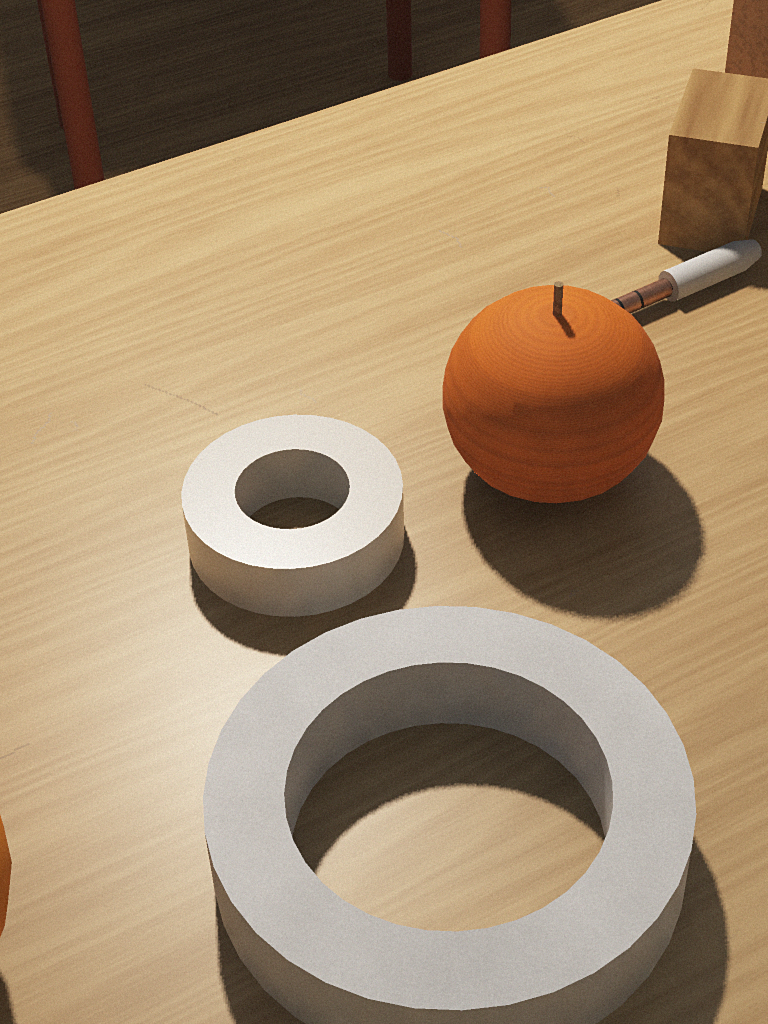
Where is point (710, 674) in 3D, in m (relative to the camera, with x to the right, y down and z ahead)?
(0.085, 0.043, 0.457)

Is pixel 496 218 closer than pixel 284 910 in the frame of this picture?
No

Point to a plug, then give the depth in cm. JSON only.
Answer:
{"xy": [694, 275], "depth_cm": 56.4}

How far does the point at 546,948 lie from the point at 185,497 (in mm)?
171

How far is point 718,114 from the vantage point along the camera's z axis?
0.569 metres

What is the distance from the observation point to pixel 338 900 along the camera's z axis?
384mm

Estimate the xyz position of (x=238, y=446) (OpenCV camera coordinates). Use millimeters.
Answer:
(-41, -19, 497)

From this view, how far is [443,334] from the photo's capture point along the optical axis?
1.837ft

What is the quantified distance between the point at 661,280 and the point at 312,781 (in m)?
0.220

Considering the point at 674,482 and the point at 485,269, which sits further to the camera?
the point at 485,269

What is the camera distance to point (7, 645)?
1.545 feet

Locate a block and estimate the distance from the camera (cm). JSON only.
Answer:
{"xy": [715, 161], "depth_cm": 56.3}

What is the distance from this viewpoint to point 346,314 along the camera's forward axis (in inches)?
22.39

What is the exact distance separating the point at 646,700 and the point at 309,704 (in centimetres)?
8.1

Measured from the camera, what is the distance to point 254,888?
386mm

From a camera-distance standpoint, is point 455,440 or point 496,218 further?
point 496,218

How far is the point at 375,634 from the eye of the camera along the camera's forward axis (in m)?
0.438

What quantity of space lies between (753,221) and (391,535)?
0.204 m

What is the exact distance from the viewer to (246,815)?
0.400 m
